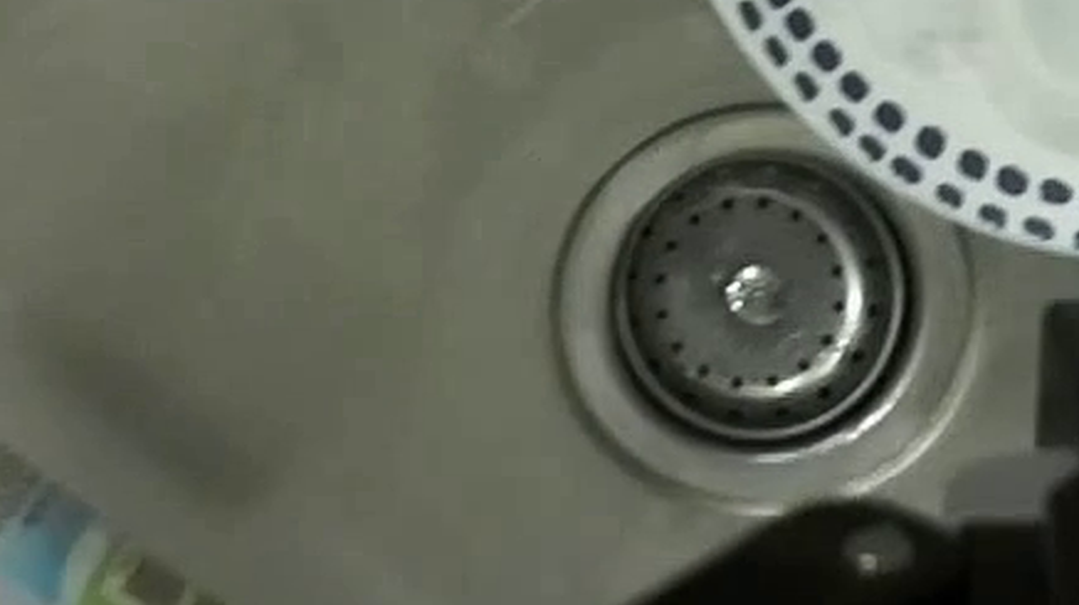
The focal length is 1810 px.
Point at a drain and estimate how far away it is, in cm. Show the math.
Pixel: (761, 285)
Edge pixels: (618, 301), (907, 301)
Size in the image = 907 − 618 = 289 px
Actual size ≈ 7.9 cm
Depth = focal length × actual size / size in the image = 1810 × 7.9 / 289 = 49.5 cm
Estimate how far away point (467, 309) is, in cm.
48.5
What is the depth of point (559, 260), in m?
0.484
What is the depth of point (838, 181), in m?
0.487
